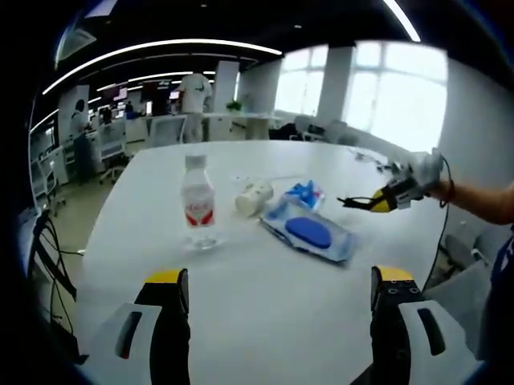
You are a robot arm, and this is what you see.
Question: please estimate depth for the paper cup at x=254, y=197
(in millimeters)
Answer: approx. 387 mm

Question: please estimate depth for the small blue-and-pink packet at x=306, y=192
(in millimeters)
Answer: approx. 500 mm

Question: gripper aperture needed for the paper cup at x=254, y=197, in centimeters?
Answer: approx. 6 cm

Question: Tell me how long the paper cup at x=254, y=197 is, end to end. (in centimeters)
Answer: approx. 10 cm

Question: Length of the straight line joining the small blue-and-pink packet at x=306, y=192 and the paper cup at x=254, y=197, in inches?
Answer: approx. 7 in

